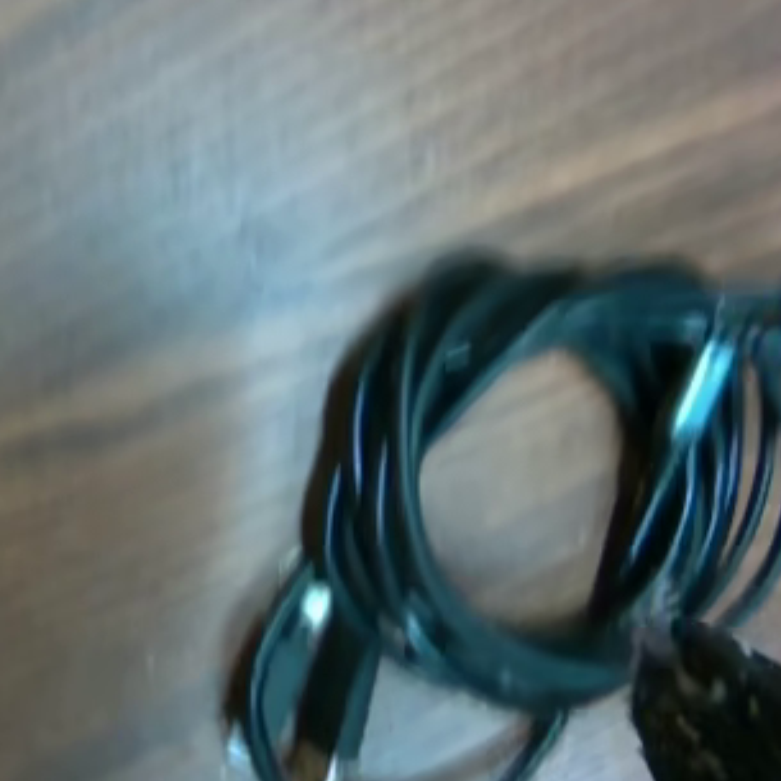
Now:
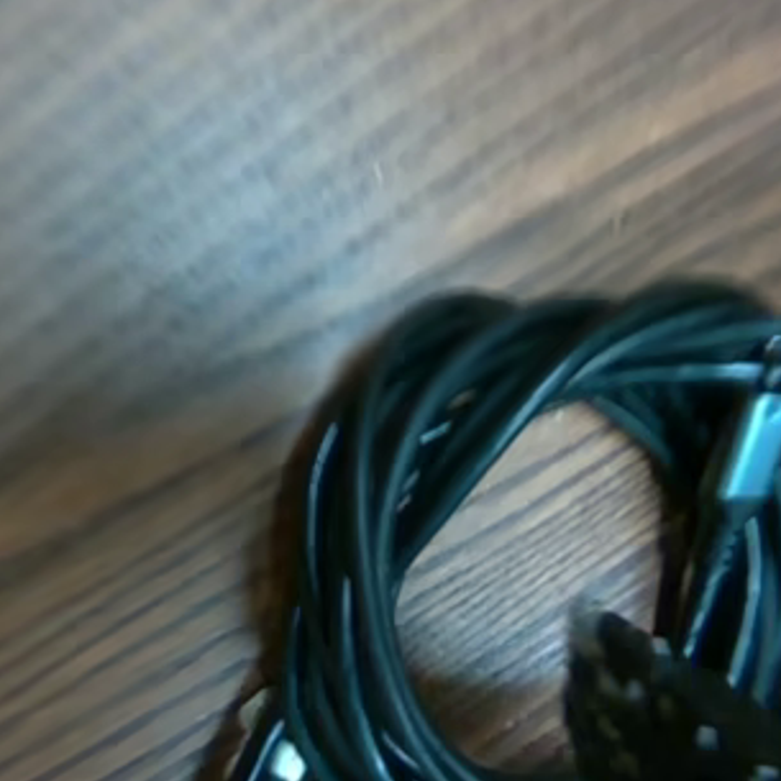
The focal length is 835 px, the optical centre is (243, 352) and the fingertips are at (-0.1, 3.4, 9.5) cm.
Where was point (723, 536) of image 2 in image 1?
[669, 460]
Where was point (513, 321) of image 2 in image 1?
[518, 278]
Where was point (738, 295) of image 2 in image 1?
[695, 273]
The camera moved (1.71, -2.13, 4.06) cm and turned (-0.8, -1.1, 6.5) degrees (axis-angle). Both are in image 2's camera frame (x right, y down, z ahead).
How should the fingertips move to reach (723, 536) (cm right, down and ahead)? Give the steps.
Match in image 1: (669, 460)
Lens distortion: small
Corrected for the turn = (669, 460) rotated by (0.8, 1.1, -6.5) degrees = (698, 399)
Shift in y = 399 − 536 = -137 px
Pixels from centre = 399 − 352 = 47 px
Depth = (focal length × move down − pixels from centre × move ahead) ÷ shift = (835 × (-2.13) − 47 × 4.06) ÷ (-137) = (-1778.55 − 190.82) ÷ (-137) = -1969.37 ÷ (-137) = 14.4 cm
Right of the camera = (x − centre x) × depth ÷ focal length = (723 − 243) × 14.4 ÷ 835 = 8.3 cm
Down from the camera = (y − centre y) × depth ÷ focal length = (536 − 352) × 14.4 ÷ 835 = 3.2 cm
Offset = (right, down, depth) − fingertips = (8.3, 3.2, 14.4) − (-0.1, 3.4, 9.5) = (8.4, -0.2, 4.9) cm
Would closing now pinch that exact spot? no
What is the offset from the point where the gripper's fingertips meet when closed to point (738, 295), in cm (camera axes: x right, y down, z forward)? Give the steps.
Match in image 1: (695, 273)
Lens distortion: small
Corrected for the turn = (695, 273) rotated by (0.8, 1.1, -6.5) degrees = (704, 208)
Shift in y = 208 − 295 = -87 px
Pixels from centre = 208 − 352 = -144 px
Depth = (focal length × move down − pixels from centre × move ahead) ÷ shift = (835 × (-2.13) − (-144) × 4.06) ÷ (-87) = (-1778.55 − (-584.64)) ÷ (-87) = -1193.91 ÷ (-87) = 13.7 cm
Right of the camera = (x − centre x) × depth ÷ focal length = (738 − 243) × 13.7 ÷ 835 = 8.1 cm
Down from the camera = (y − centre y) × depth ÷ focal length = (295 − 352) × 13.7 ÷ 835 = -0.9 cm
Offset = (right, down, depth) − fingertips = (8.1, -0.9, 13.7) − (-0.1, 3.4, 9.5) = (8.2, -4.3, 4.2) cm
Would closing now pinch that exact spot? no
